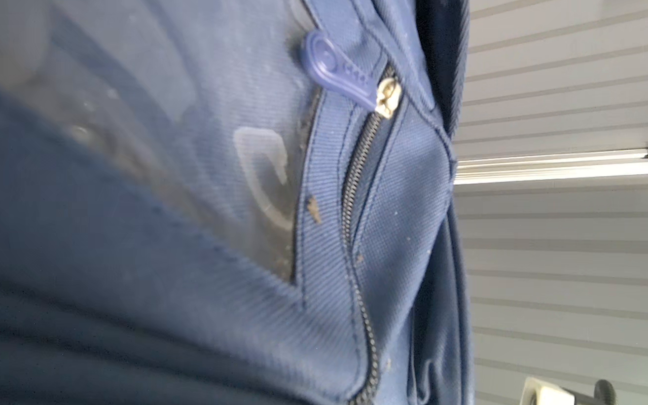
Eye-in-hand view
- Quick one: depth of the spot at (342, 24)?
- 10.3 centimeters.
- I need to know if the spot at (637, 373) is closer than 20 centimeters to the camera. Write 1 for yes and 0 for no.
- 0
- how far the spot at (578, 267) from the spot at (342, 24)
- 72.1 centimeters.
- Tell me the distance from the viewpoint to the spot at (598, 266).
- 59.4 centimeters.
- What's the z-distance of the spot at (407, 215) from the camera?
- 12.7 centimeters.
